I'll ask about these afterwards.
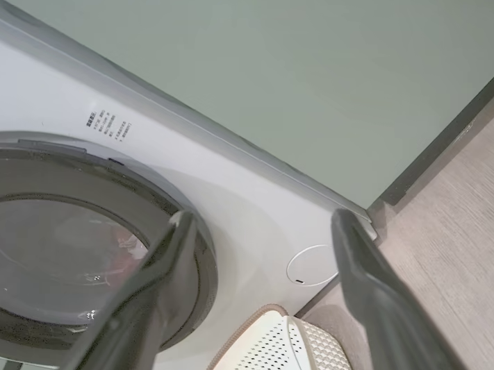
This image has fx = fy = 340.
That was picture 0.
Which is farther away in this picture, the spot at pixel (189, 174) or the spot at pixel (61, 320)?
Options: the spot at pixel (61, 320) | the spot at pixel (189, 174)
the spot at pixel (61, 320)

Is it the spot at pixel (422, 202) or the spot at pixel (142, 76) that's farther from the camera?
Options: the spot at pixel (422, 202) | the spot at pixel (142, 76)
the spot at pixel (422, 202)

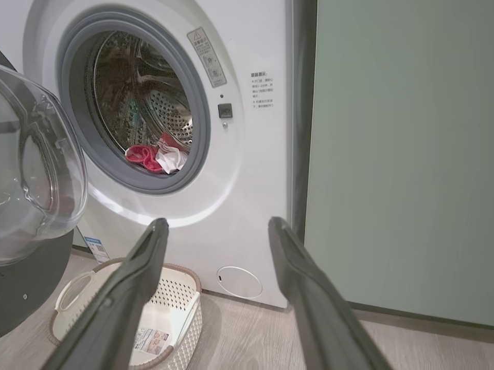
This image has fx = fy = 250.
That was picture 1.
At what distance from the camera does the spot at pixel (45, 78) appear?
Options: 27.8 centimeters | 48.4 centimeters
48.4 centimeters

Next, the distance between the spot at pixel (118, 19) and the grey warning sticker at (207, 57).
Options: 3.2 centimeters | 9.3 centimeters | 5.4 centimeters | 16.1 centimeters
16.1 centimeters

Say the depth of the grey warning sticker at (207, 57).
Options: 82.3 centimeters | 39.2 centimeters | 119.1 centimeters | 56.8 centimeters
39.2 centimeters

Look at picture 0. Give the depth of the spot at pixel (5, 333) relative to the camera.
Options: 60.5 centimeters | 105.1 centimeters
60.5 centimeters

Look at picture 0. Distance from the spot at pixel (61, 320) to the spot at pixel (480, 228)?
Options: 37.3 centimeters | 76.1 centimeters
76.1 centimeters

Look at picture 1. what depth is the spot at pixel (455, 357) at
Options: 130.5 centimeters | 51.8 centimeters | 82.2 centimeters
51.8 centimeters

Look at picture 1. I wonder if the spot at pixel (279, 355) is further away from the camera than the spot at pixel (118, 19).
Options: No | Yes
Yes

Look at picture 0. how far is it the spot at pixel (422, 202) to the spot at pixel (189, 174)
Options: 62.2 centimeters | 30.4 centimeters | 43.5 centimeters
43.5 centimeters

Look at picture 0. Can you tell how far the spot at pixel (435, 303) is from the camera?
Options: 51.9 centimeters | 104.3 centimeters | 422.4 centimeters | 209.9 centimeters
51.9 centimeters

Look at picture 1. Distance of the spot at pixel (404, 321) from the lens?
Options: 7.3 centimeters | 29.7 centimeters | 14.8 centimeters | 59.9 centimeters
59.9 centimeters

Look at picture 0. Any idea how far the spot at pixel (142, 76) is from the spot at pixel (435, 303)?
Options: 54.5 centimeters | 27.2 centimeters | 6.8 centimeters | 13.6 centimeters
54.5 centimeters

